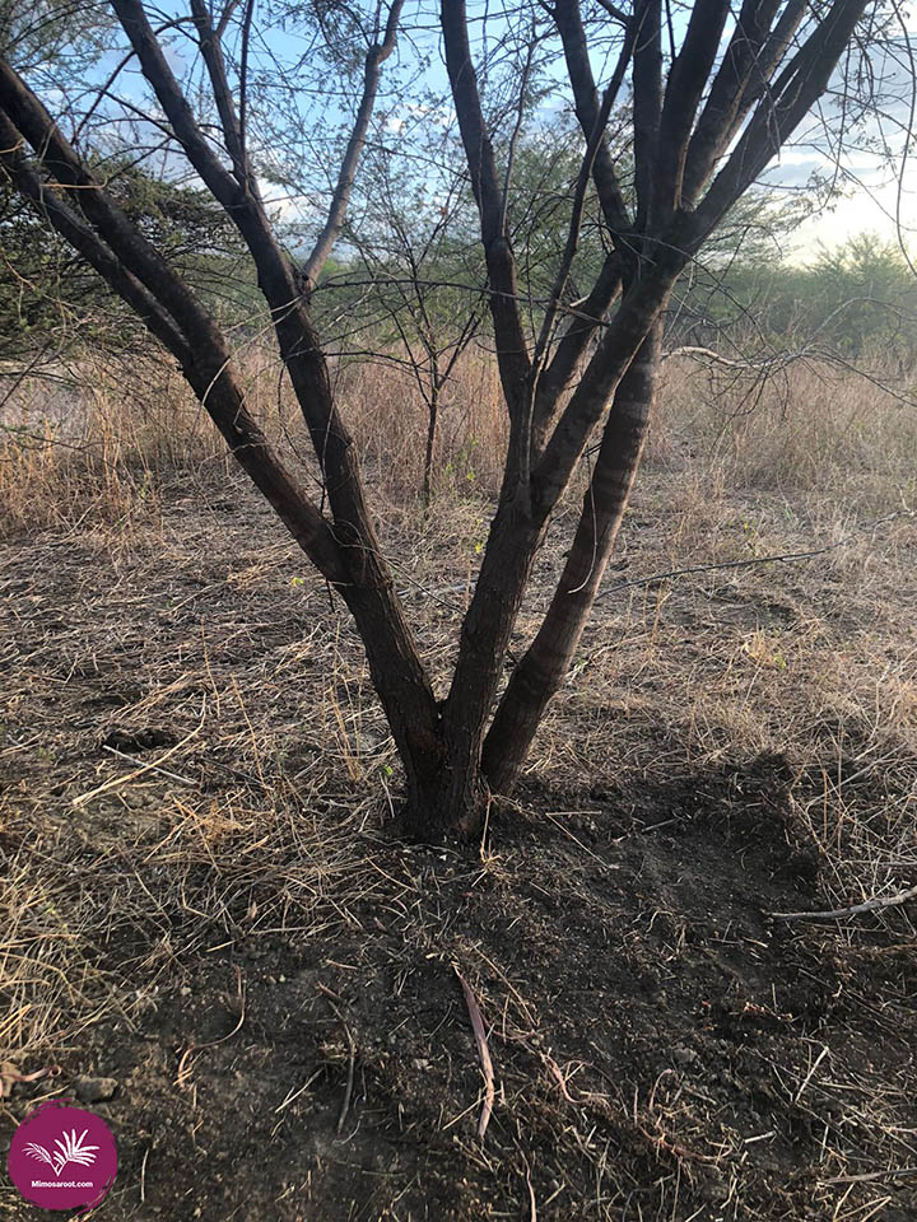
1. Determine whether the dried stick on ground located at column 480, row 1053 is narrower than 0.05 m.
yes
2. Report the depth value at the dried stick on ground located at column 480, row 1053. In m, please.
1.76
